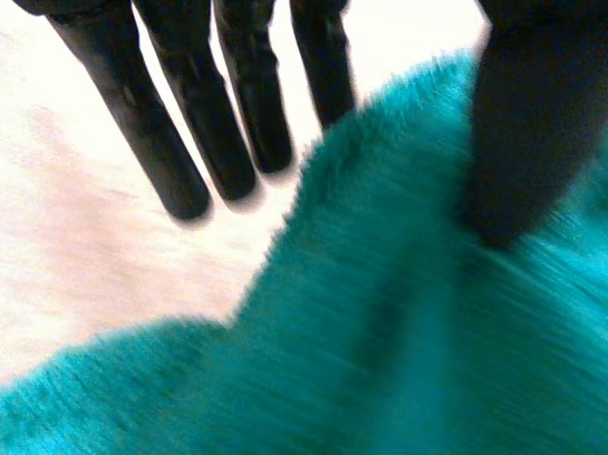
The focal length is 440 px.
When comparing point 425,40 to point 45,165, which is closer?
point 45,165

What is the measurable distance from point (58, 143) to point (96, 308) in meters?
0.23

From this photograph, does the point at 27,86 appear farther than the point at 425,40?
No

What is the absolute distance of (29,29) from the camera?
632mm

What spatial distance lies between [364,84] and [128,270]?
59.6 cm

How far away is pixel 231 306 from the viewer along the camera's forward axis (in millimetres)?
663

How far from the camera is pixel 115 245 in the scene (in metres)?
0.61

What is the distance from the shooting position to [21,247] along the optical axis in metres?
0.56

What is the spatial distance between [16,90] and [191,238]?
308 mm

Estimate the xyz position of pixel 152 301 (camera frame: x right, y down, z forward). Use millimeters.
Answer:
(-211, 104, 613)

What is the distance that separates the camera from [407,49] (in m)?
1.00

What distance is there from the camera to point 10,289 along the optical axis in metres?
0.54

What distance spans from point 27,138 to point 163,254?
0.24 m

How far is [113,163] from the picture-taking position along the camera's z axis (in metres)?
0.64

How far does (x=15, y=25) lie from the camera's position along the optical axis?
624 millimetres

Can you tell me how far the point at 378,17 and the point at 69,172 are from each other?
2.416 feet

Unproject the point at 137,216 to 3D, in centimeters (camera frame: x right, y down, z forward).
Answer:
(-23.9, -1.5, 63.4)

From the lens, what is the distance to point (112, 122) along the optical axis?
2.132 feet

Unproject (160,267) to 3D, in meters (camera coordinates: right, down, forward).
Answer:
(-0.206, 0.057, 0.630)

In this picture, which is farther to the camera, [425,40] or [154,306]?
[425,40]

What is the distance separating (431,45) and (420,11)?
0.304ft
